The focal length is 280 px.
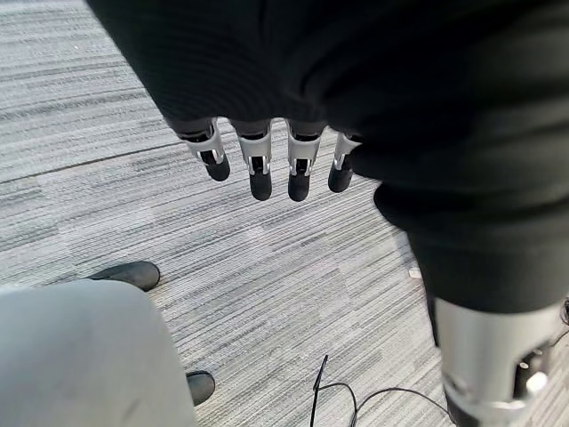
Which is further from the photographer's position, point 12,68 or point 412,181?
point 12,68

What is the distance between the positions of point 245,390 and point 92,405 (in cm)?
54.3

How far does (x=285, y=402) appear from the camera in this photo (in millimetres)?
643

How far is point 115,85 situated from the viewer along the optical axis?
21.81 inches

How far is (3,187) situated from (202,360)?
47.1 centimetres

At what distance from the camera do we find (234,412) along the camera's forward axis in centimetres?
58.6

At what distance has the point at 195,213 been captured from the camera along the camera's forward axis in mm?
568

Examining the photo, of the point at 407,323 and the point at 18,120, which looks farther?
the point at 407,323

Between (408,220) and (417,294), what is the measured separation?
0.895 meters

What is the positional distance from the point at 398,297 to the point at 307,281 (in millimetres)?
319

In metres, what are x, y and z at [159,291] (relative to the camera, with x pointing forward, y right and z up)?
(0.531, -0.249, -0.116)

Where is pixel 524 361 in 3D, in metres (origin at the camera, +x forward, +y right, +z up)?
(0.064, 0.054, -0.030)

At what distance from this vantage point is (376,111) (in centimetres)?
5.4

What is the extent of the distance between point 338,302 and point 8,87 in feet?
2.626

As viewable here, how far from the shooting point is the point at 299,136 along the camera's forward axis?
13.2cm

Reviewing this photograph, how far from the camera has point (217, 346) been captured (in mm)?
578

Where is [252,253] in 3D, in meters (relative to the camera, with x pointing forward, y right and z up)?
(0.611, -0.084, -0.050)

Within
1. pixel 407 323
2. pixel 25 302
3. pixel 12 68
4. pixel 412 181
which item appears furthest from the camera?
pixel 407 323

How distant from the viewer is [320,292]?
690 mm

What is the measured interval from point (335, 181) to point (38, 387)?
6.82 inches

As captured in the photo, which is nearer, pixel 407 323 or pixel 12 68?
pixel 12 68

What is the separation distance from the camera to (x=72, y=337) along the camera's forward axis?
5.16 inches

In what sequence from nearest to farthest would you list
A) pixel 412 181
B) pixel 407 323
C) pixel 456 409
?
pixel 412 181, pixel 456 409, pixel 407 323
